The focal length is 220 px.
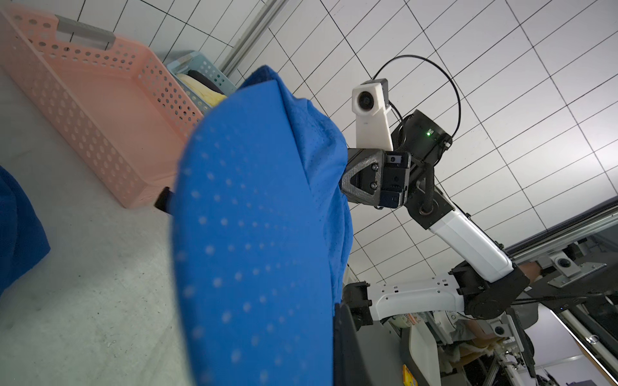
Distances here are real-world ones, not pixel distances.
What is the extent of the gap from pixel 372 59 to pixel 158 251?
0.68 m

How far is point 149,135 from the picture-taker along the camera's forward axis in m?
0.45

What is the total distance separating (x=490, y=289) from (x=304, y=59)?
73.1 cm

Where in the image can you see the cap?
(254, 234)

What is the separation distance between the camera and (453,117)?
613 mm

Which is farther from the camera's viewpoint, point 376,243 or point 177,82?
point 376,243

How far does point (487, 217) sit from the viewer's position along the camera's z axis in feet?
2.14

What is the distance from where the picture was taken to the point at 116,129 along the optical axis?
1.296ft

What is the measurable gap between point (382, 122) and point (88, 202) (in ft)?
1.37

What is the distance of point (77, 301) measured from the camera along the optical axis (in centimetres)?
25.5

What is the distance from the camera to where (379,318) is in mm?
486

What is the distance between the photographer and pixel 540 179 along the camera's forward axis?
23.34 inches

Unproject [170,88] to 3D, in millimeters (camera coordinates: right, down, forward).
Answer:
(-325, -214, 469)

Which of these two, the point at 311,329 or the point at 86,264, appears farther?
the point at 86,264

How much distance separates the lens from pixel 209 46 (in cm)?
63.5

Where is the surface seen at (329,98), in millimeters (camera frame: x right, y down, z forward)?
(32, -287, 692)

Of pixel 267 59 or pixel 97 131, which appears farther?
pixel 267 59

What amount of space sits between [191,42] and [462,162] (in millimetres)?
821
